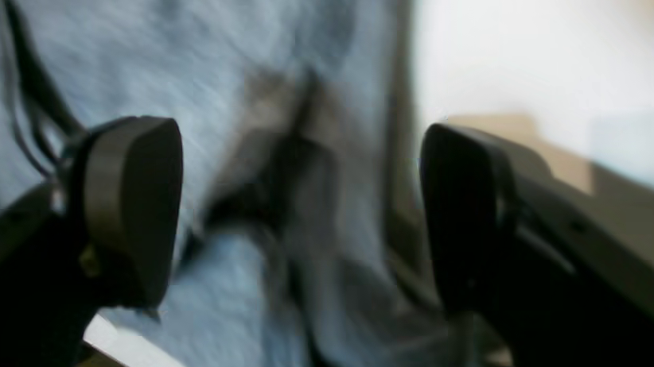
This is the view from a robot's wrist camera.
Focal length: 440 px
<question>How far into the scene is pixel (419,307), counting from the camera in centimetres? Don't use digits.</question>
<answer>fourteen centimetres</answer>
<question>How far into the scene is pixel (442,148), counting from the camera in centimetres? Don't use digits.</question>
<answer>eleven centimetres</answer>
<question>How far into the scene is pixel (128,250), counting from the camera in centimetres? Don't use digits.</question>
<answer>eight centimetres</answer>
